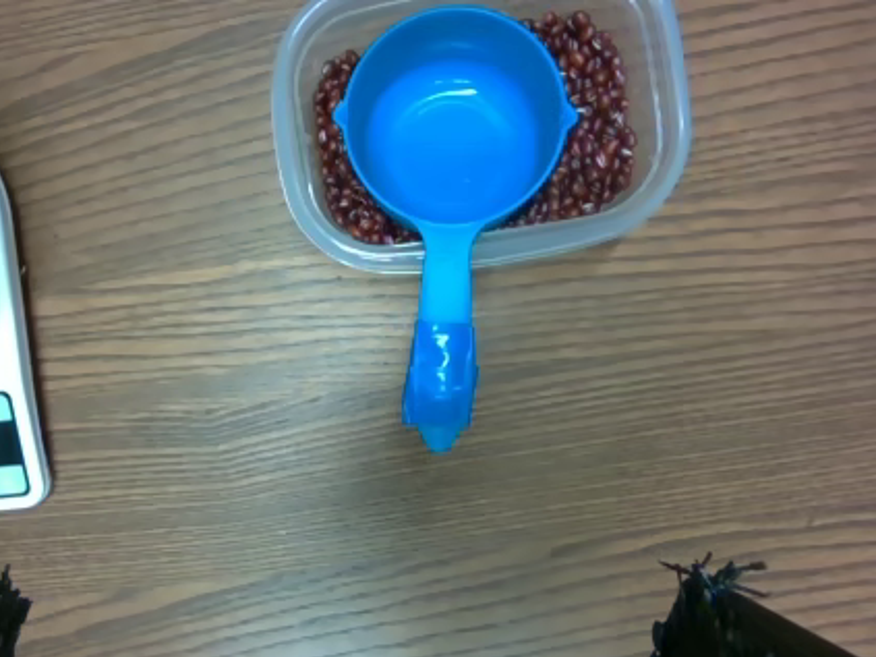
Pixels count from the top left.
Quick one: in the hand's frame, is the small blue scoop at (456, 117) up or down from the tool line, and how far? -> 5.0 cm up
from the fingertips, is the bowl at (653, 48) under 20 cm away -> nope
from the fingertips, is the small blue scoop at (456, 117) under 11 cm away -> nope
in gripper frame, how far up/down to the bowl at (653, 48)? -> 7.7 cm up
